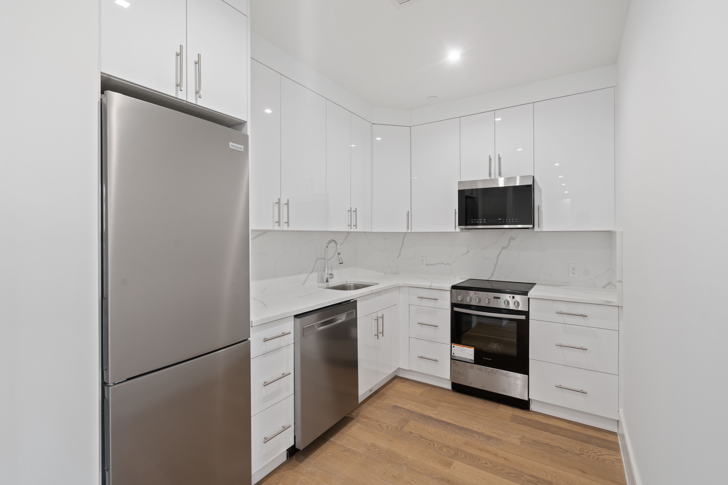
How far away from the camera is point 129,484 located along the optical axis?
1.24 m

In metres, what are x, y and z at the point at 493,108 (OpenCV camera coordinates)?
(1.18, -1.22, 3.08)

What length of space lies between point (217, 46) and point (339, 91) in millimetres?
1530

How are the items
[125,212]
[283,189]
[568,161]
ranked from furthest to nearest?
[568,161] → [283,189] → [125,212]

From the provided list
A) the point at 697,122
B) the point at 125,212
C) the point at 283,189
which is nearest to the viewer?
the point at 697,122

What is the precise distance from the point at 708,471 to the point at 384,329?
2.28 meters

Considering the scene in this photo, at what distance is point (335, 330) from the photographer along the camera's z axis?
233 cm

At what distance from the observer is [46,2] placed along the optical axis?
1093mm

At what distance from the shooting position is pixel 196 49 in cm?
151

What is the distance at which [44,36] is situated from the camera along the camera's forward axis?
1.09 meters

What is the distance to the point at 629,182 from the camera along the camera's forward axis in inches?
77.3

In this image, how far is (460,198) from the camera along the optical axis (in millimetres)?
3111

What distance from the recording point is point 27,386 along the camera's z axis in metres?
1.05

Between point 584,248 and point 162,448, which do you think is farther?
point 584,248

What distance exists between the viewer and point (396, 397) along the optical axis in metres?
2.89

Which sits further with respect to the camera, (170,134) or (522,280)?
(522,280)

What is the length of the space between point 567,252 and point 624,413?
1.34 meters

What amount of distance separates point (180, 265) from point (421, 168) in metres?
2.60

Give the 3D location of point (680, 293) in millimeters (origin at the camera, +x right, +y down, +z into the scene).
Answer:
(960, 154, 1021)

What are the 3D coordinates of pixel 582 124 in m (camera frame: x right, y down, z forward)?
(1.77, -0.95, 2.72)

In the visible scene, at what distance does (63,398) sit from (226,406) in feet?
2.11

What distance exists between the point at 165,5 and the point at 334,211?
1.79 metres

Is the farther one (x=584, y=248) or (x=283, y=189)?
(x=584, y=248)
